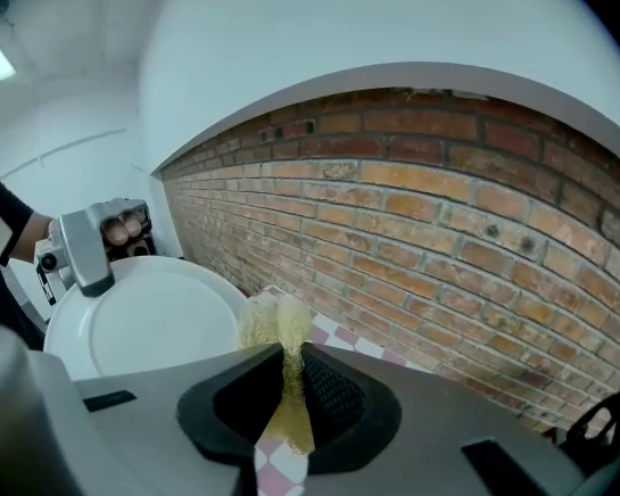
[INFO] nearer the camera, the yellow scrubber or the spot at column 404, row 323: the yellow scrubber
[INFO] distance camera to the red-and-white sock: not in frame
[INFO] camera-to-spot at column 330, row 182 distance: 45.2 cm
